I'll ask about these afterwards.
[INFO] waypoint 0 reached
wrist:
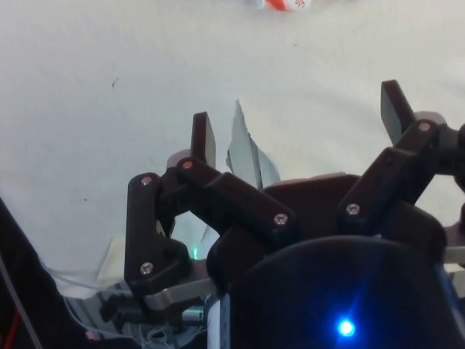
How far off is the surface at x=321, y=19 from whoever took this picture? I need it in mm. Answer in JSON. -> {"answer_mm": 563}
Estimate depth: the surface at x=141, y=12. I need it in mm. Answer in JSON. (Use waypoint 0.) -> {"answer_mm": 551}
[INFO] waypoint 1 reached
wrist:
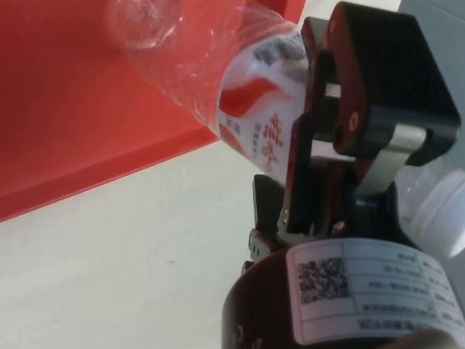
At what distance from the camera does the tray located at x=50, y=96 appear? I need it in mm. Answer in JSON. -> {"answer_mm": 300}
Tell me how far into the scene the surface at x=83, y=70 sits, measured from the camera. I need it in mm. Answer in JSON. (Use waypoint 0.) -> {"answer_mm": 597}
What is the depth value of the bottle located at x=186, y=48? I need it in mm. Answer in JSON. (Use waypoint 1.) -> {"answer_mm": 258}
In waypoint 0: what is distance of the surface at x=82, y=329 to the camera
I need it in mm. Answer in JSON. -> {"answer_mm": 1049}
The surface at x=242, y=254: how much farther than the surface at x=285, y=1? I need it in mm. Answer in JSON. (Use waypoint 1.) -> {"answer_mm": 295}
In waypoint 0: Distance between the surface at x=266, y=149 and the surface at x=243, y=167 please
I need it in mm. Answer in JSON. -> {"answer_mm": 56}
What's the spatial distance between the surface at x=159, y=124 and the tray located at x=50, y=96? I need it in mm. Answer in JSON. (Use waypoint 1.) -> {"answer_mm": 97}
